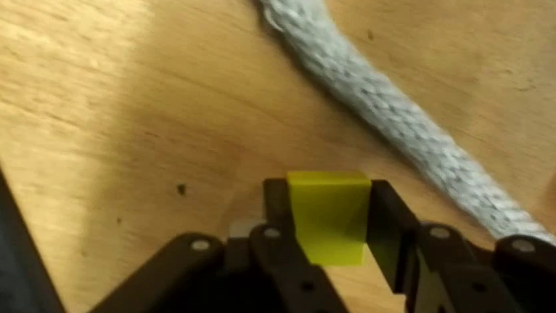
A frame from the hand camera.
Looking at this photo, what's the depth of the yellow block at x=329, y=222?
Measured from the camera, the yellow block at x=329, y=222 is 16.8 cm away.
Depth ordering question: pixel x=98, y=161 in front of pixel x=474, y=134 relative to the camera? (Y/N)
Y
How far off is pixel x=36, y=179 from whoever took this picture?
The camera sees pixel x=36, y=179 at a depth of 17.6 cm.
